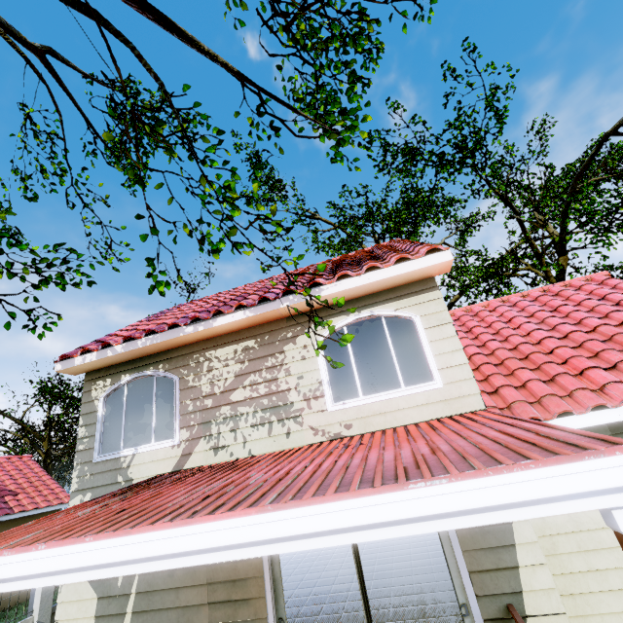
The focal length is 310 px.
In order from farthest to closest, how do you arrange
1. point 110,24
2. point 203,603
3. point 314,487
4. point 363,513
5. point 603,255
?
point 603,255, point 203,603, point 110,24, point 314,487, point 363,513

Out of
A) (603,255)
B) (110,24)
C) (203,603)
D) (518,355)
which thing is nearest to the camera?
(110,24)

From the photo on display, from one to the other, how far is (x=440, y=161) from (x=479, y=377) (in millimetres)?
7879

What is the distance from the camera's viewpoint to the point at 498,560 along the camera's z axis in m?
4.24

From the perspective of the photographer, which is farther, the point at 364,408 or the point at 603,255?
the point at 603,255

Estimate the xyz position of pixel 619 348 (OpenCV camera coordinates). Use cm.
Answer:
(601, 71, 607)

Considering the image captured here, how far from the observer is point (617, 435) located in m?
5.25

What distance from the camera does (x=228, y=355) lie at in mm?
6465

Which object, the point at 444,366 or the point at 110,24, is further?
the point at 444,366

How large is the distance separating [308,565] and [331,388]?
7.58m

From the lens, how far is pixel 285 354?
6137 millimetres

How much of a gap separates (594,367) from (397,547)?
785 centimetres

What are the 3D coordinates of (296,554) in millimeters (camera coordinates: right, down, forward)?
(-530, 8534, 10945)

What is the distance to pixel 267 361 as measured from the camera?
618cm

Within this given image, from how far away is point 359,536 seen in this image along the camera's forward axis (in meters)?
2.16

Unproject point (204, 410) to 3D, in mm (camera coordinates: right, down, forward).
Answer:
(-2109, 1955, 6164)

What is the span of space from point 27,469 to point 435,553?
63.1 feet

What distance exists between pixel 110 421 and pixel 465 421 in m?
6.93

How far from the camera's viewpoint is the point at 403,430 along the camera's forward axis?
185 inches

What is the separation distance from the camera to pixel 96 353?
22.2ft

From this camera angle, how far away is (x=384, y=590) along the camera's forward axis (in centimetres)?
711

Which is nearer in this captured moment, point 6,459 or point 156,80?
point 156,80

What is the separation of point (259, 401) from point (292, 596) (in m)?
5.66
